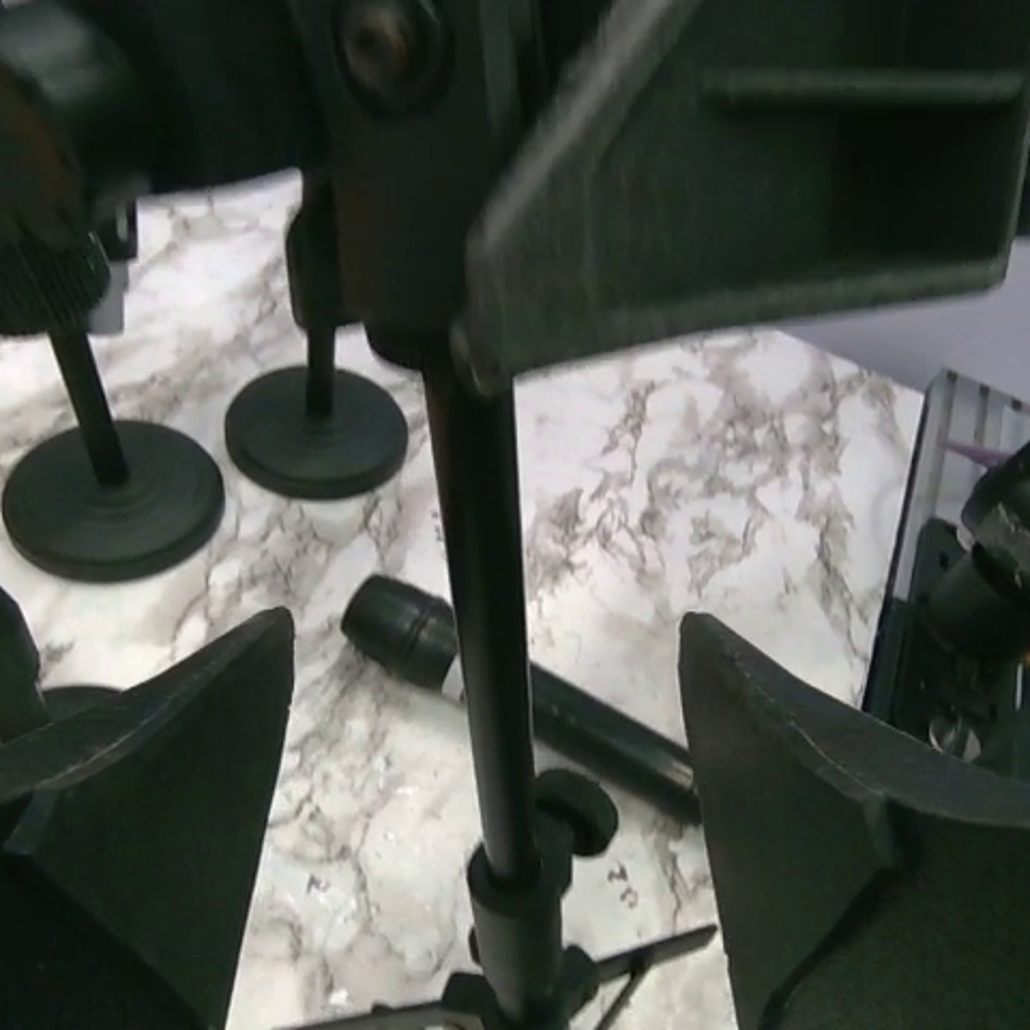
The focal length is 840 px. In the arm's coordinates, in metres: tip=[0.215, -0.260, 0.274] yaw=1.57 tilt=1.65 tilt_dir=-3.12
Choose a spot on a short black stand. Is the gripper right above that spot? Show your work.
Short black stand: pixel (110, 503)
Going straight down, the gripper lands at: (486, 631)
Gap right in the image ≈ -0.173 m
Gap up in the image ≈ 0.230 m
Image right, in the arm's axes = (cos(yaw), sin(yaw)) = (cos(1.57), sin(1.57)) = (0.001, 1.000)
Image up, in the arm's axes = (-sin(yaw), cos(yaw)) = (-1.000, 0.001)
Move = gap right * image right + gap up * image up = -0.173 * (0.001, 1.000) + 0.230 * (-1.000, 0.001) = (-0.230, -0.173) m
Goal = tip + move = (0.215, -0.260) + (-0.230, -0.173) = (-0.015, -0.433) m
Length of the move = sqrt((-0.230)^2 + (-0.173)^2) = 0.288 m
Lined up (within 0.02 m)? 0.288 >= 0.02, so no
